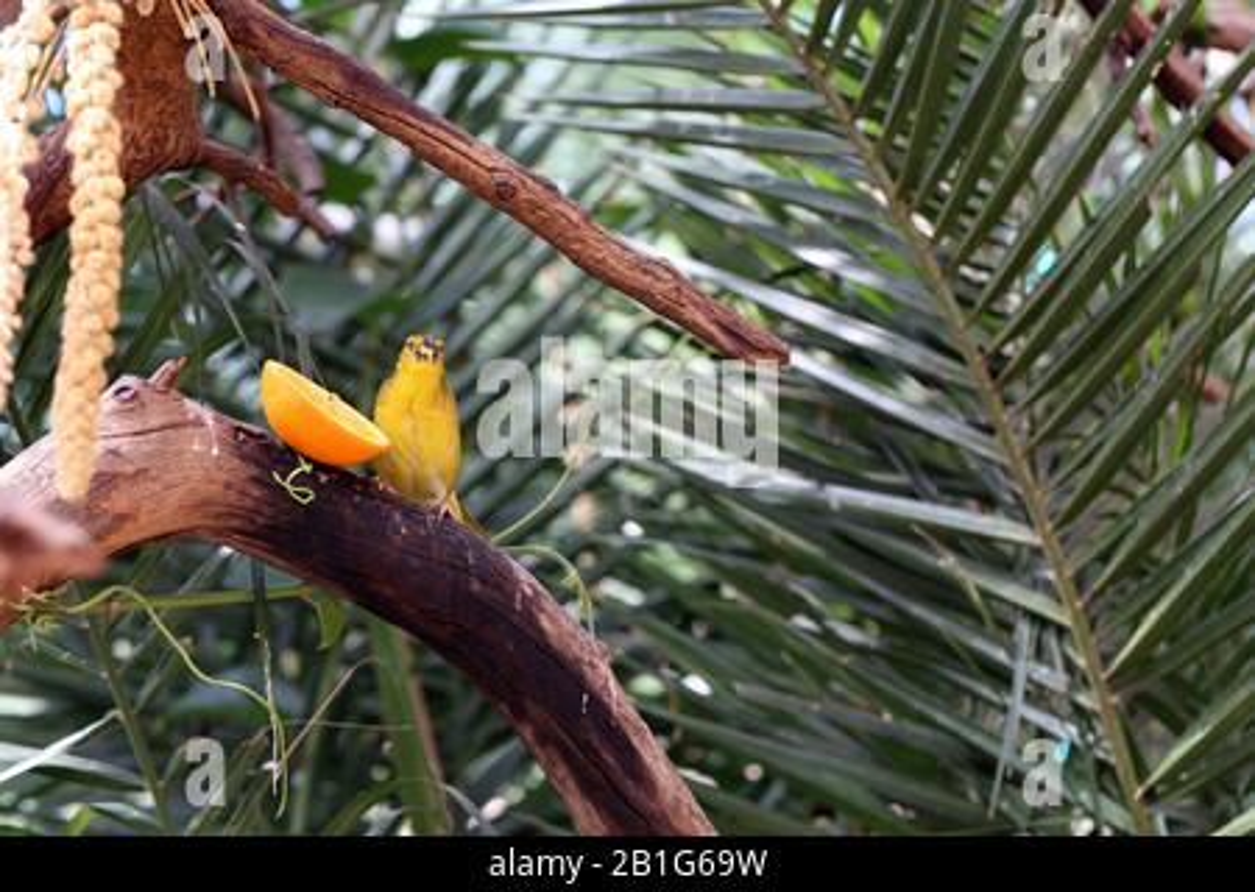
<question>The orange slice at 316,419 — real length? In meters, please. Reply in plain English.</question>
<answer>About 0.07 m, I think.</answer>
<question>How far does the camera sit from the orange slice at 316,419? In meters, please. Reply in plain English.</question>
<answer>About 1.65 m from the camera.</answer>
